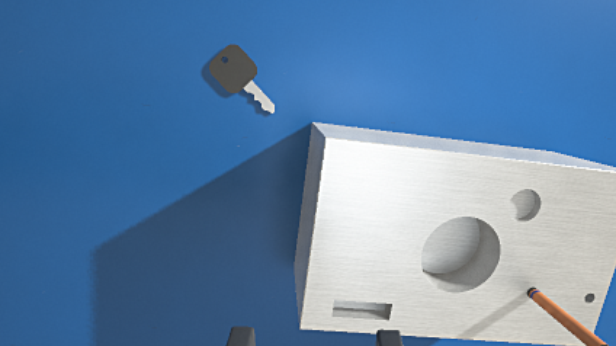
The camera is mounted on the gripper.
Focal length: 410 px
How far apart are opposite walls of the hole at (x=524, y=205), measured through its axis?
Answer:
around 0.7 in
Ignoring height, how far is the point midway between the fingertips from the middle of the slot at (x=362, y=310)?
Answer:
around 1.9 in
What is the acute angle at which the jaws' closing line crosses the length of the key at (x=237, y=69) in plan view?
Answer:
around 48°
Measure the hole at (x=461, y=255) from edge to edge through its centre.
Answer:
around 1.7 in
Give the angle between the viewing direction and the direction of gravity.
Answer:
around 13°
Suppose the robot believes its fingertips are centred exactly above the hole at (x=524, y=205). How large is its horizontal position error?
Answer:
around 4.6 in
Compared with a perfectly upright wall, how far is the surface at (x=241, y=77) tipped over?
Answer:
around 89°
